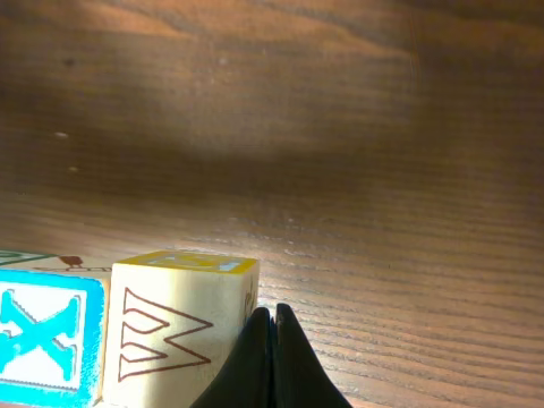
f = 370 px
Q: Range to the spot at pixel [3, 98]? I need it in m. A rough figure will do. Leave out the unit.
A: 0.17
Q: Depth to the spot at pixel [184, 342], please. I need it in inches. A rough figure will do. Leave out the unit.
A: 3
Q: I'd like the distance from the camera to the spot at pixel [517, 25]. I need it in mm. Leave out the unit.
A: 160
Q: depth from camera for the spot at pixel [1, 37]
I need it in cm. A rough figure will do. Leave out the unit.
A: 17
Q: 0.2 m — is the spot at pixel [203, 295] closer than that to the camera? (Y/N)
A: Y
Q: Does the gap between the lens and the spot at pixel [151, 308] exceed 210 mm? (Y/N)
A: N
